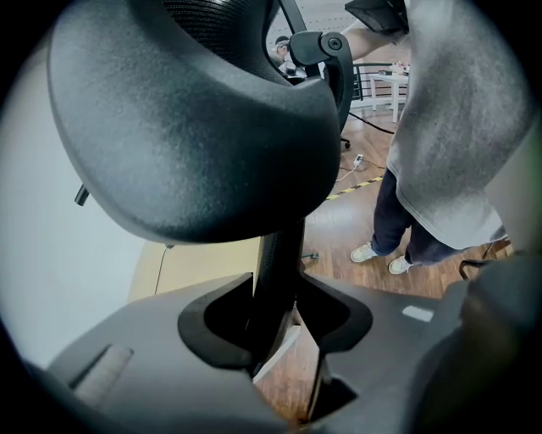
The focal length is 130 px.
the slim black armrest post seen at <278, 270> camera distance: 3.2 inches.
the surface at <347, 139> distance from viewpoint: 56.6 inches.
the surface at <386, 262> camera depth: 26.8 inches.
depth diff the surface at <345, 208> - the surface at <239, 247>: 27.1 inches.
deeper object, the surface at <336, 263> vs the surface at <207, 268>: The surface at <336, 263>.
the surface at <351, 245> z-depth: 33.7 inches.
